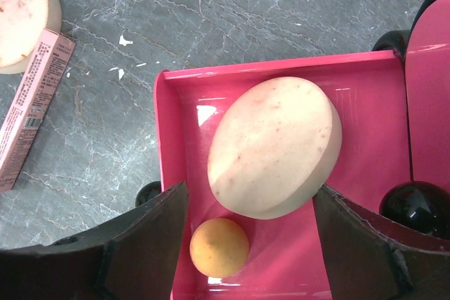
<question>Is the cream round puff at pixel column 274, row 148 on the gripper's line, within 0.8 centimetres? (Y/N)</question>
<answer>N</answer>
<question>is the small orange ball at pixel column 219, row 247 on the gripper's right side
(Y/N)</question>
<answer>N</answer>
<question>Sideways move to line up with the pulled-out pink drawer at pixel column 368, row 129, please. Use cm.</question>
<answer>8 centimetres to the right</answer>
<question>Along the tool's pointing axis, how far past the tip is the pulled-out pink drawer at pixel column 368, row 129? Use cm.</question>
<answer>About 6 centimetres</answer>
